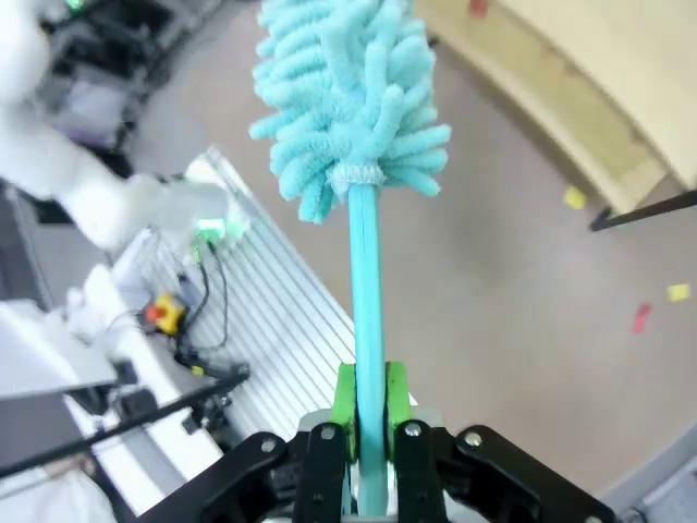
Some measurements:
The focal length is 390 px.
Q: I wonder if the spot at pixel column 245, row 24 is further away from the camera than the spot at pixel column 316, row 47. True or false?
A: true
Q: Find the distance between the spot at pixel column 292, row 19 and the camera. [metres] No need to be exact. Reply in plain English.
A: Maybe 0.13 m.
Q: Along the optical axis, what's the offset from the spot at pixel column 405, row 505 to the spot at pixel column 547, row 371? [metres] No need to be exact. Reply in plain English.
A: Roughly 0.47 m.
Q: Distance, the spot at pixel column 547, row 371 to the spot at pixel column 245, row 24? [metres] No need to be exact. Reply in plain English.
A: I'd say 0.88 m.
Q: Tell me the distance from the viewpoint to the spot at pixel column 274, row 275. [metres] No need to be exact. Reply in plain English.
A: Depth: 0.87 m.
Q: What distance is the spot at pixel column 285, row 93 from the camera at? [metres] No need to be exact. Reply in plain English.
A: 0.12 m from the camera.
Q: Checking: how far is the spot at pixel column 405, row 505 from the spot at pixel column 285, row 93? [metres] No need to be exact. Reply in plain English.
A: I get 0.13 m.
